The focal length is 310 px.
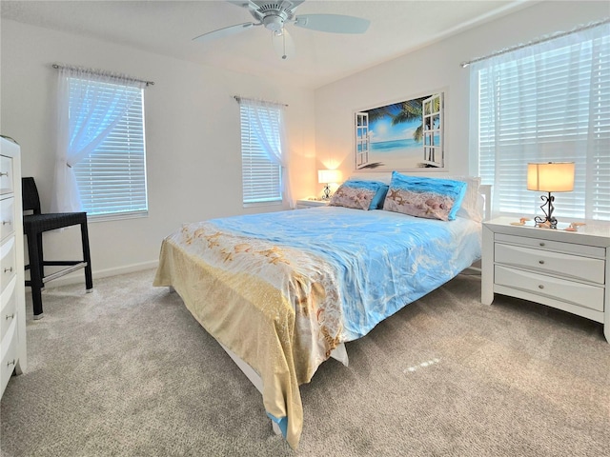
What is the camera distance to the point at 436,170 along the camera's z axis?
3426 millimetres

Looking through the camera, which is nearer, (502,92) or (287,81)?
(502,92)

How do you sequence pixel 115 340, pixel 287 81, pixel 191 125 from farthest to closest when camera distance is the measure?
1. pixel 287 81
2. pixel 191 125
3. pixel 115 340

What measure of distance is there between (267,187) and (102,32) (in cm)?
243

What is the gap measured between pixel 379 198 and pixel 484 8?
1.84 m

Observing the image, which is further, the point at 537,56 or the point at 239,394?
the point at 537,56

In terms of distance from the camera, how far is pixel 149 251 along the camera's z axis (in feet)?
11.9

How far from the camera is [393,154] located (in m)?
3.84

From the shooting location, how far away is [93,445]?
1216 millimetres

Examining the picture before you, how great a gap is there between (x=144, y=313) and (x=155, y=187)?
1689 mm

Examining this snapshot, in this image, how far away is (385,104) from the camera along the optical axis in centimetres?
384

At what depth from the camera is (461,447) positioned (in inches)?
46.4

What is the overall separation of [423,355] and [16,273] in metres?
2.25

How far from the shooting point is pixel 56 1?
2.41 metres

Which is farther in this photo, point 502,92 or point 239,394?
point 502,92

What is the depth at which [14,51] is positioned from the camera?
2.73 m

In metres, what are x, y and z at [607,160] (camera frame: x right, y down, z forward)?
(2.25, -0.51, 2.32)

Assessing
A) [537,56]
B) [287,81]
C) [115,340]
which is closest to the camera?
[115,340]

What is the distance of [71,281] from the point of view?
314 centimetres

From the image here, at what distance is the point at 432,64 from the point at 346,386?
3.32 meters

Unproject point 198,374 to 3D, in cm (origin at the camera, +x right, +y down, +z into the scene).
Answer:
(-56, 78, 166)

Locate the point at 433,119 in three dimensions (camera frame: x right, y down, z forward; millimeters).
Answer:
(1392, -1185, 3393)

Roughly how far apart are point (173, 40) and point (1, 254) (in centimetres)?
261
